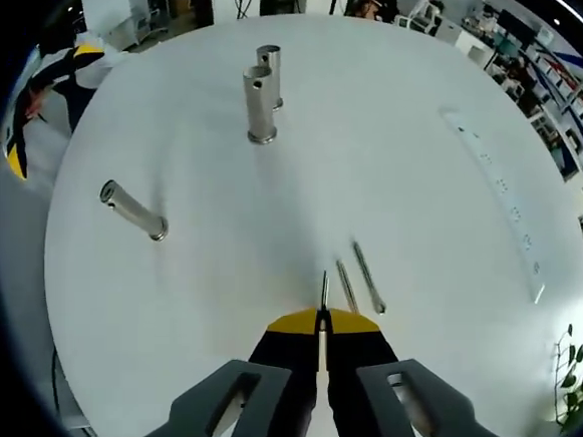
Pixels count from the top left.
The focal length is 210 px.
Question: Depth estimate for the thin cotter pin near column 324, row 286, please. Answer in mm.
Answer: 129 millimetres

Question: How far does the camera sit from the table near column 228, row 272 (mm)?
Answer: 131 millimetres

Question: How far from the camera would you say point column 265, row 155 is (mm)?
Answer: 165 millimetres

